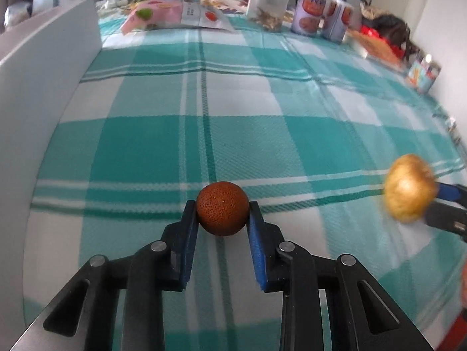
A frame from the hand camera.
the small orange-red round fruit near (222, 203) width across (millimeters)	29
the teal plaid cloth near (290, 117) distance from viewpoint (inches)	8
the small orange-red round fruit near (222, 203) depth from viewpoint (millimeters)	109
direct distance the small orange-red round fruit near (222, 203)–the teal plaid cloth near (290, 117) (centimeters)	14
